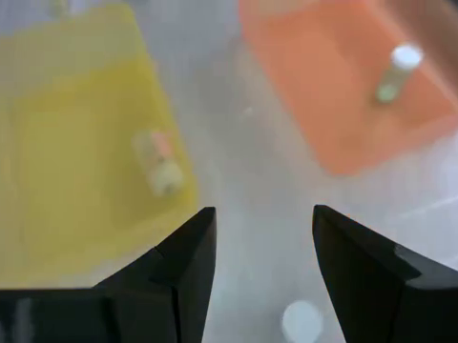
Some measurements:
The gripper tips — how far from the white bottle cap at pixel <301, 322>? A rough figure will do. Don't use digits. twelve centimetres
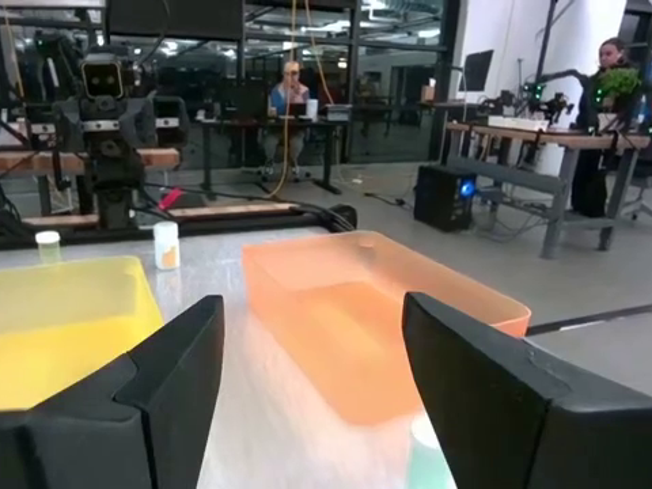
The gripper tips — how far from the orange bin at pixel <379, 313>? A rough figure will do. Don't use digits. forty-one centimetres
